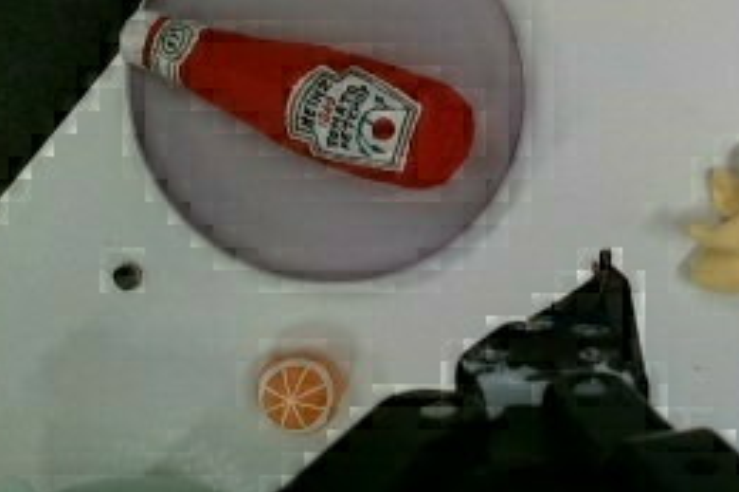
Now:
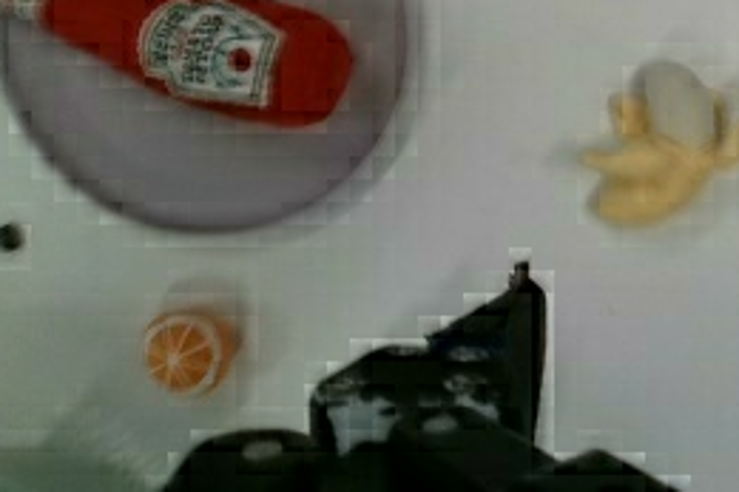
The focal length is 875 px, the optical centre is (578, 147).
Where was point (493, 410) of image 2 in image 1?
on the gripper
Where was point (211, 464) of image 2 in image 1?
on the gripper
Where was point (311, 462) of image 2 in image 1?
on the gripper
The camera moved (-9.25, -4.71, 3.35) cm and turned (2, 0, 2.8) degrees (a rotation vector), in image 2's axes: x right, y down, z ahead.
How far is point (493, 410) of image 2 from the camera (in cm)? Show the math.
In image 1: it moves with the camera, so can't triangulate
Depth by eye ≈ 10.7 cm
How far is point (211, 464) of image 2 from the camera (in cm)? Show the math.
In image 1: it moves with the camera, so can't triangulate
Depth by eye ≈ 9.3 cm
